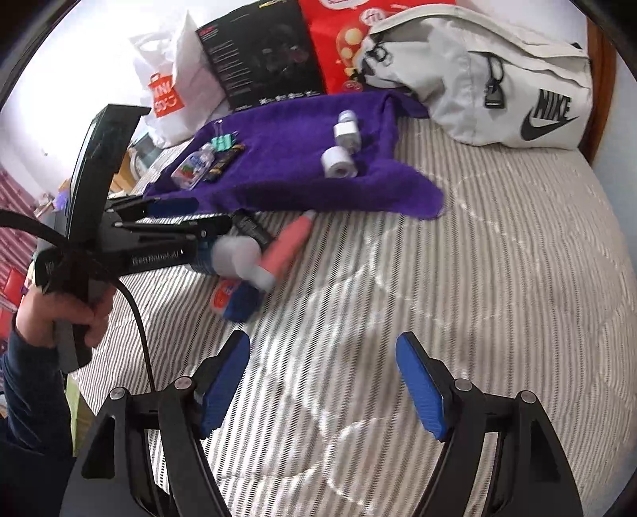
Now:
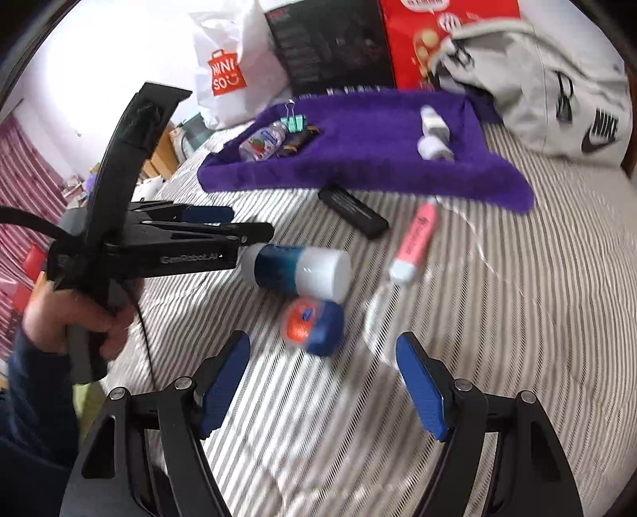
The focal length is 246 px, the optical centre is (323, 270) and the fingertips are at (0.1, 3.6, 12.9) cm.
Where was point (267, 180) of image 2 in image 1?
[193, 209]
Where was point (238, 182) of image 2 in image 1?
[171, 212]
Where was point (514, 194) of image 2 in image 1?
[419, 200]
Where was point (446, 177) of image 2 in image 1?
[344, 192]
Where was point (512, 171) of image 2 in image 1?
[414, 175]
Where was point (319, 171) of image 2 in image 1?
[236, 196]
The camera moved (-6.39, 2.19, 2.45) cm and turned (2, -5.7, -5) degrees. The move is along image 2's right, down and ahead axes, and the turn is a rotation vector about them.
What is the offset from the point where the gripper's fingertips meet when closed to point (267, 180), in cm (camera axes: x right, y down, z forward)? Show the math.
Match in image 1: (193, 209)
Lens distortion: too large to triangulate
Depth ≈ 25.8 cm
Right of the camera ≈ -6.3 cm
Down from the camera ≈ -10.2 cm
From the fingertips = (right, down, depth) − fingertips = (-6.3, -10.2, 25.8) − (0.1, 3.6, 12.9) = (-6.4, -13.8, 12.9) cm
If I closed now, would that point be between the fingertips? no
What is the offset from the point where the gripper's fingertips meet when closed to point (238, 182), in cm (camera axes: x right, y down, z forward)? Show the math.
Match in image 1: (171, 212)
Lens distortion: too large to triangulate
Depth ≈ 27.6 cm
Right of the camera ≈ -10.5 cm
Down from the camera ≈ -10.9 cm
From the fingertips = (right, down, depth) − fingertips = (-10.5, -10.9, 27.6) − (0.1, 3.6, 12.9) = (-10.6, -14.5, 14.7) cm
If I closed now, would that point be between the fingertips? no
